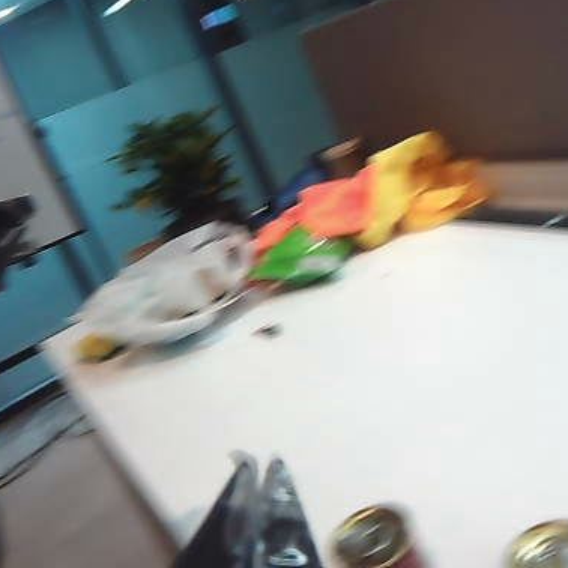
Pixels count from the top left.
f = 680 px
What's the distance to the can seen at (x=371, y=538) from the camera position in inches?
17.0 in

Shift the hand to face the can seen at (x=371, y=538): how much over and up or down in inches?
right 1.3 in, down 12.7 in

